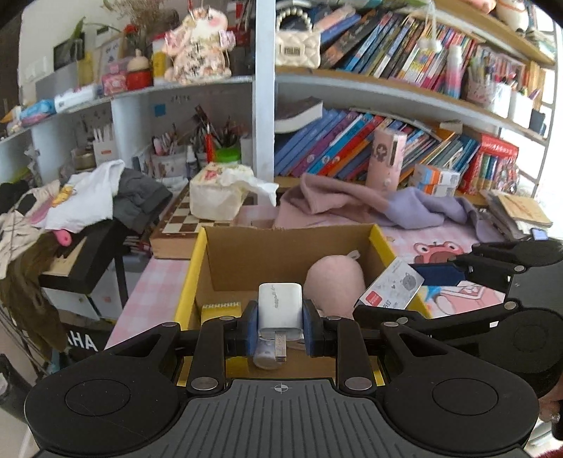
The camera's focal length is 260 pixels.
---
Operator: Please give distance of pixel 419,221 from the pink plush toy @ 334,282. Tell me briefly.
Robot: Close to 0.362 meters.
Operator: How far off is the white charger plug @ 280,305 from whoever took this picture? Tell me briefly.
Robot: 0.137 meters.
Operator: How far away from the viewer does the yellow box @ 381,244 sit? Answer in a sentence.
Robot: The depth is 0.324 meters.
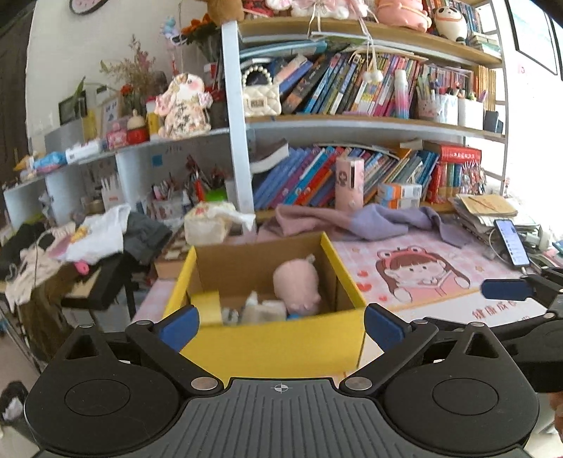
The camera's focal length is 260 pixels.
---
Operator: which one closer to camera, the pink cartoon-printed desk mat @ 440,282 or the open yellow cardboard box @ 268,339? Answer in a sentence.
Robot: The nearer one is the open yellow cardboard box.
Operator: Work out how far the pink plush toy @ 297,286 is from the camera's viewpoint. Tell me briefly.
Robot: Somewhere near 0.415 meters.
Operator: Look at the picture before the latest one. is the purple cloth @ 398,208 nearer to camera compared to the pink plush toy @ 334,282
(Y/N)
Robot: N
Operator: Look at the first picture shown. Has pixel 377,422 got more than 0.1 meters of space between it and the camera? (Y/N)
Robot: N
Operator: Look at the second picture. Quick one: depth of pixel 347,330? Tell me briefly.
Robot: About 0.284 meters from the camera.
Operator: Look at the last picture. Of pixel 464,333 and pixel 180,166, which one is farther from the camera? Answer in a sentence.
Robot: Pixel 180,166, it's more distant.
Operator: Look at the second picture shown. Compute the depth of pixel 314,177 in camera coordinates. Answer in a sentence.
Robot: It's about 0.783 meters away.
